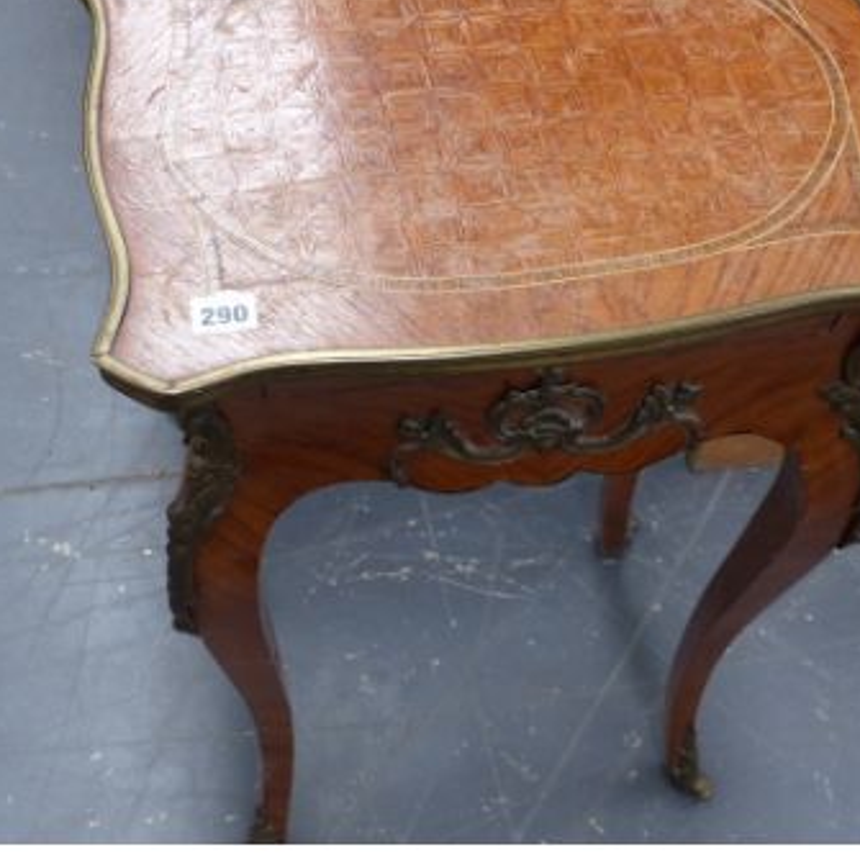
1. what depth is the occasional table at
approximately 44.8 inches
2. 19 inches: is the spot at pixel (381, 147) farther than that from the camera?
yes
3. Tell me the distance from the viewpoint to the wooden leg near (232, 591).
approximately 48.7 inches
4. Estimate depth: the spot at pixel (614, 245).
approximately 44.8 inches
